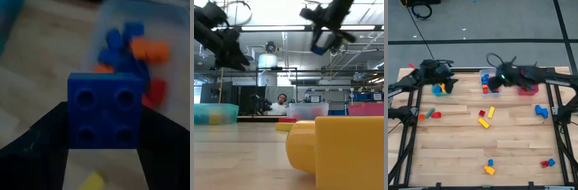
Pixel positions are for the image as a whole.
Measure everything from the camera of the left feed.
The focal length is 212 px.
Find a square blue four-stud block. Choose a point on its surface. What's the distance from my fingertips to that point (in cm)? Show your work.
Where the fingertips would meet: pixel (103, 110), depth ≈ 10.9 cm
Square blue four-stud block: pixel (104, 111), depth ≈ 9.1 cm
Forward = object depth - fingertip depth = 9.1 - 10.9 = -1.8 cm
Right of the fingertips ≈ -0.1 cm
Down from the fingertips ≈ -0.3 cm
Straight-line distance = √(forward² + right² + down²) = √((-1.8)² + (-0.1)² + (-0.3)²) = 1.8 cm
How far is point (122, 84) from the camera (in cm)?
8.9
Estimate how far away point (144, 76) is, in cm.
30.4
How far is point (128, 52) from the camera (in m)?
0.33
